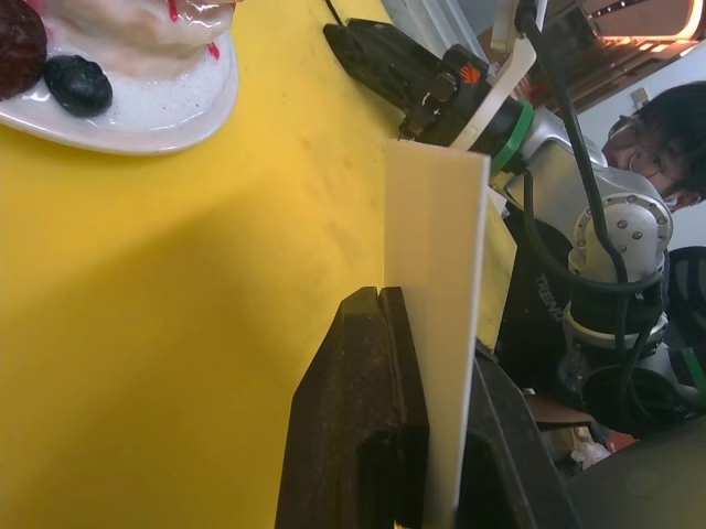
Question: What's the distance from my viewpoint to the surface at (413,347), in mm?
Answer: 64

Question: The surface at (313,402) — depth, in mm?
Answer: 61

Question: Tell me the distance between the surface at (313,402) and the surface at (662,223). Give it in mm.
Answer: 244

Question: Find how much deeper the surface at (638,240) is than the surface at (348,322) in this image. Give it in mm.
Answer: 162

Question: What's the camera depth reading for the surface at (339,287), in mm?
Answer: 158

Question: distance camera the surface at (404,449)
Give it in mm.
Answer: 55

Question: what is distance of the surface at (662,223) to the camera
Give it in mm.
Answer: 229

